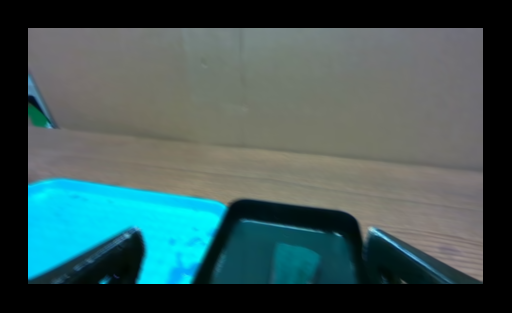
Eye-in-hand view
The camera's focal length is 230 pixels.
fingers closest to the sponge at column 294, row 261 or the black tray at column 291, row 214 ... the sponge
